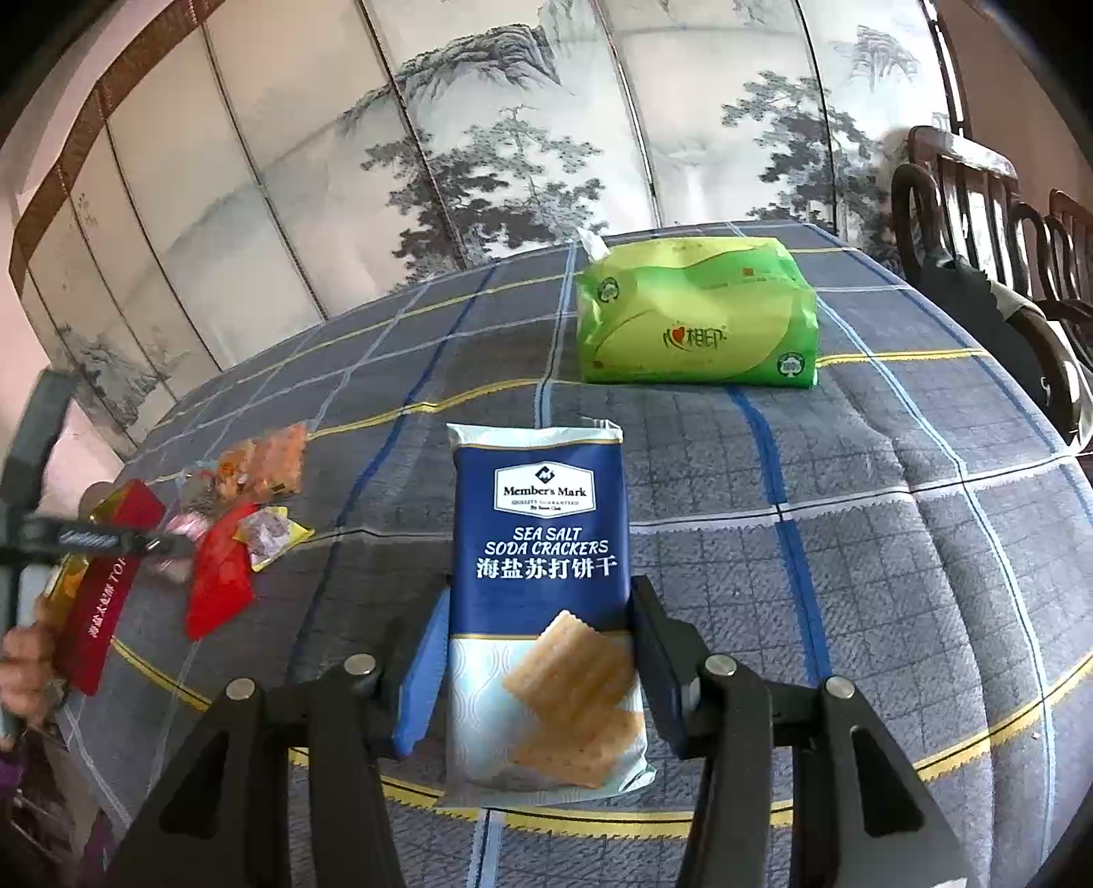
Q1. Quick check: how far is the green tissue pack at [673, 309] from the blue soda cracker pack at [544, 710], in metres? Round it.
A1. 0.18m.

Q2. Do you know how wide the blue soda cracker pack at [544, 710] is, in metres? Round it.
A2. 0.05m.

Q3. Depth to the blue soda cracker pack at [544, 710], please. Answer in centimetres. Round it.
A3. 9cm.

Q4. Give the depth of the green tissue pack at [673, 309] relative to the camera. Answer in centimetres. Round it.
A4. 19cm.

